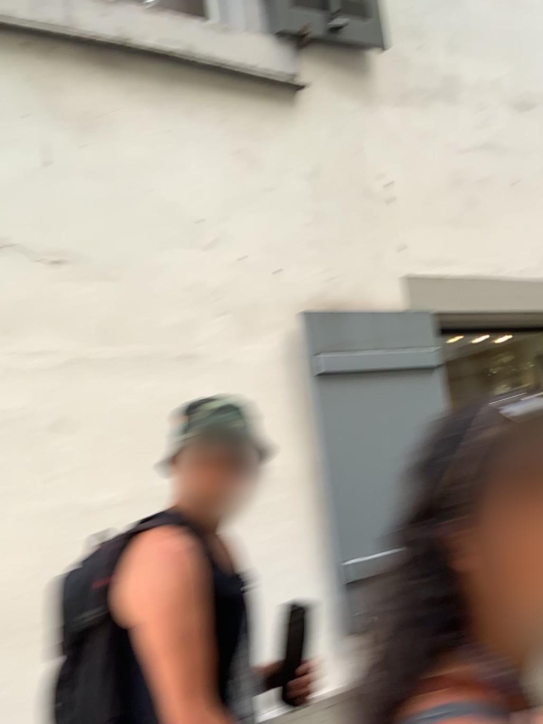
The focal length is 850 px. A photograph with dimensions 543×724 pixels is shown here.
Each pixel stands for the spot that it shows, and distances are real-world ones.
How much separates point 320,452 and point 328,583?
475mm

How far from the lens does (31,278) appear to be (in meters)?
2.72

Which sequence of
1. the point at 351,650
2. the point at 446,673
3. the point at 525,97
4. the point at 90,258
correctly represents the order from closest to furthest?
the point at 446,673, the point at 351,650, the point at 90,258, the point at 525,97

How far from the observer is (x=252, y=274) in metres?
3.17

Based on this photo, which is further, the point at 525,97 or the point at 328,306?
the point at 525,97

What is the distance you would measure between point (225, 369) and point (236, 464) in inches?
49.4

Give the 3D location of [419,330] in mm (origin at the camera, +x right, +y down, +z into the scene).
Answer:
(610, -131, 3478)

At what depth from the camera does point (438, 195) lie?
12.4 feet

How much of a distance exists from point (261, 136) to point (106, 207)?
2.44 ft

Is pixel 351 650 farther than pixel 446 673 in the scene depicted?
Yes

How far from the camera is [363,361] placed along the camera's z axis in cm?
327

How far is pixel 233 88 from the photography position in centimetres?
327

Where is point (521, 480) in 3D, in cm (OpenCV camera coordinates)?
(24, 11, 78)

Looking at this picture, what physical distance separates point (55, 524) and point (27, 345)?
56 centimetres

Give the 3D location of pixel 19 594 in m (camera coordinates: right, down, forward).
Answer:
(-0.74, 0.69, 2.50)

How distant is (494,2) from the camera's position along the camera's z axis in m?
4.29

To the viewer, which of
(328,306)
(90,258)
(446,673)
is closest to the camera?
(446,673)

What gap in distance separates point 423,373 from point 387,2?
171 centimetres

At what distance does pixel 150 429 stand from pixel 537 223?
2.33 m

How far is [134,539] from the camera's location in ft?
5.51

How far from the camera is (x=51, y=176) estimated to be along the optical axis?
2.81 meters

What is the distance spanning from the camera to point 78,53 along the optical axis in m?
2.94

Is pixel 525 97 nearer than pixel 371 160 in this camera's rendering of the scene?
No
